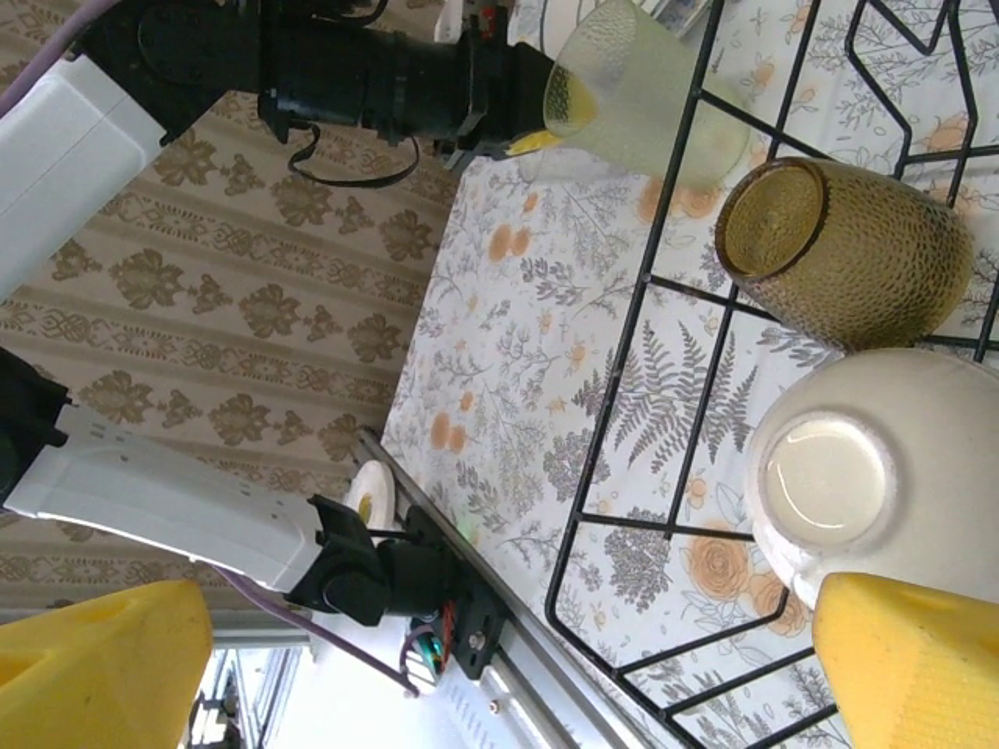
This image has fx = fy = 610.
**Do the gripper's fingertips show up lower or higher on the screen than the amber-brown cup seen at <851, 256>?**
Lower

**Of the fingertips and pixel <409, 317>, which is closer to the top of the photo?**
Pixel <409, 317>

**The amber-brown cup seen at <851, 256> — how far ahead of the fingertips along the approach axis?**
Approx. 143 mm

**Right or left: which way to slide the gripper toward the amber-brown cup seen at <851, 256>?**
Right

